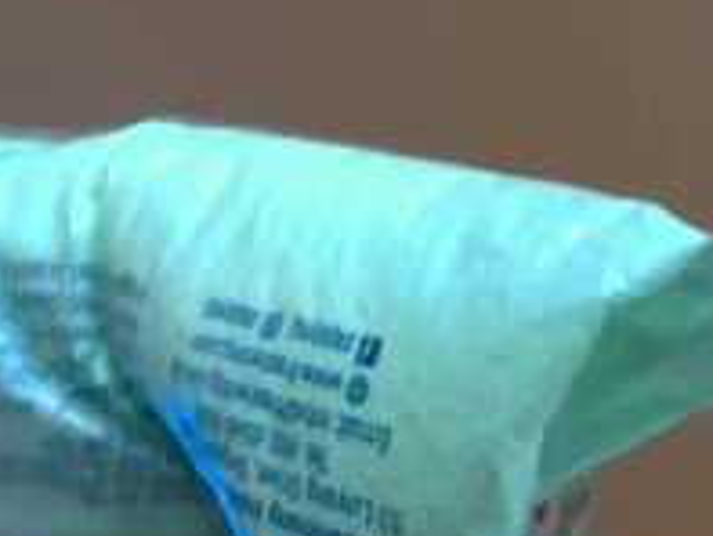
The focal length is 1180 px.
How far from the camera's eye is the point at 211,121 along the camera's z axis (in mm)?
294

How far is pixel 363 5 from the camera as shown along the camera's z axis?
0.282 m

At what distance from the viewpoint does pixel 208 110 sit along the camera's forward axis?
0.292m

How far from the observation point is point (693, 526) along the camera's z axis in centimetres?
38.1

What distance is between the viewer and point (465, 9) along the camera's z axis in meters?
0.285

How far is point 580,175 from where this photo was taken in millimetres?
311

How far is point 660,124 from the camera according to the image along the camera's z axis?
1.005ft

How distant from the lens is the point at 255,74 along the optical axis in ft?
0.947
